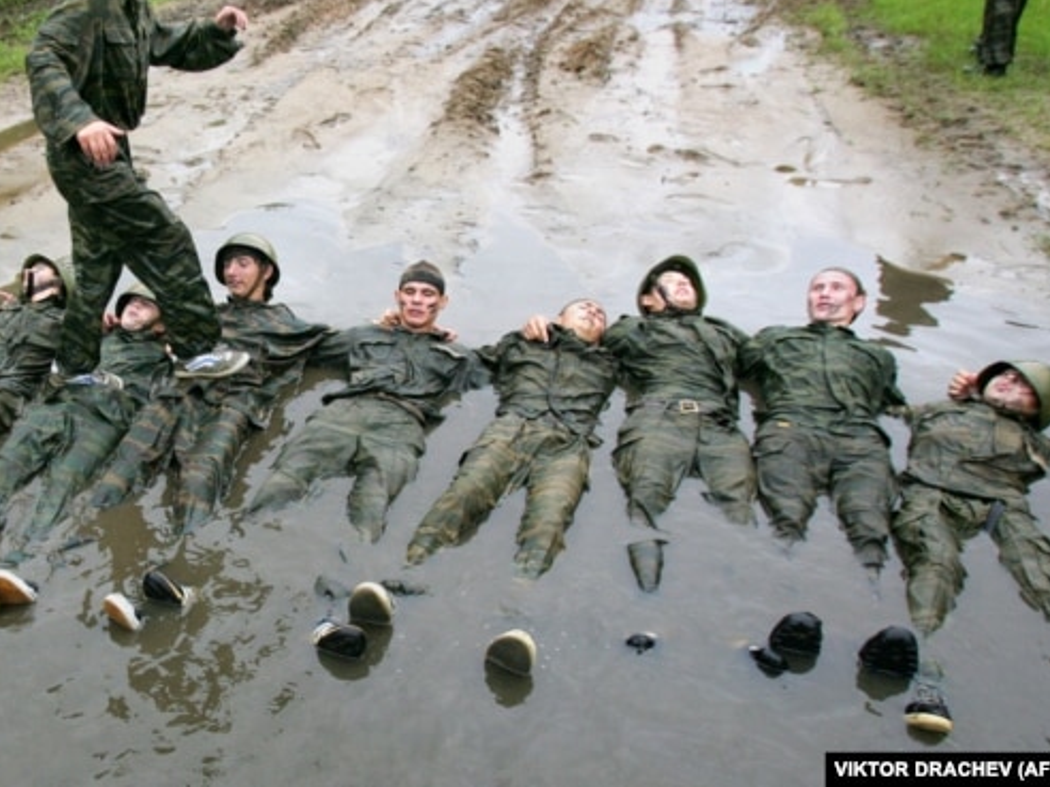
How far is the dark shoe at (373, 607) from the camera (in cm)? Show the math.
Opposite edges: (347, 605), (393, 605)
True size parallel to the image plane ≈ 20.1 cm
Size in pixels = 393 - 347 = 46 px
Focal length ≈ 1090 px
Depth = focal length * true size / size in pixels = 1090 * 20.1 / 46 = 476.3 cm
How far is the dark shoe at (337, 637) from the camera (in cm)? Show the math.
Opposite edges: (313, 635), (368, 645)
True size parallel to the image plane ≈ 23.3 cm
Size in pixels = sqrt((368 - 313)^2 + (645 - 635)^2) = 56 px
Depth = focal length * true size / size in pixels = 1090 * 23.3 / 56 = 453.5 cm
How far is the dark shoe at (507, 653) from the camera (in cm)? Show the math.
Opposite edges: (485, 653), (537, 653)
True size parallel to the image plane ≈ 21.4 cm
Size in pixels = 537 - 485 = 52 px
Depth = focal length * true size / size in pixels = 1090 * 21.4 / 52 = 448.6 cm
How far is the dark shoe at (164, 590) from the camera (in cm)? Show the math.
Opposite edges: (141, 582), (188, 596)
True size parallel to the image plane ≈ 21.6 cm
Size in pixels = sqrt((188 - 141)^2 + (596 - 582)^2) = 49 px
Depth = focal length * true size / size in pixels = 1090 * 21.6 / 49 = 480.5 cm
